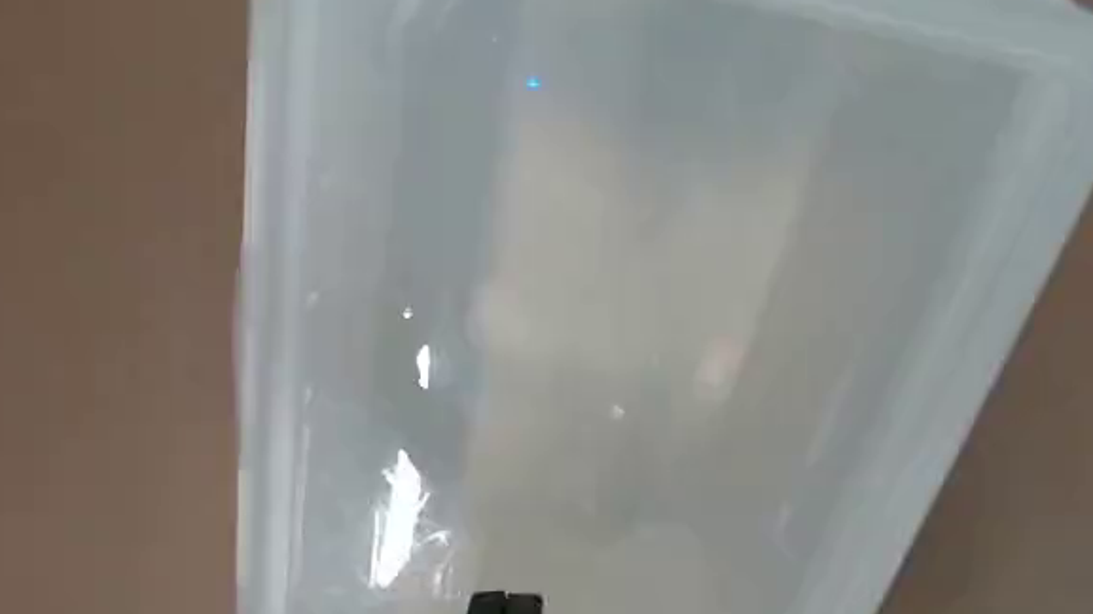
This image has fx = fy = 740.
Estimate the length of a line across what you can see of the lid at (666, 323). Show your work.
True size ≈ 28.7 cm
Endpoints: (243, 293), (1008, 348)
Apparent size = √((1008 - 243)² + (348 - 293)²) = 767 px
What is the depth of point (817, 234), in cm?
25.2
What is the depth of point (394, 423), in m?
0.287
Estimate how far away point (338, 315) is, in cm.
26.8
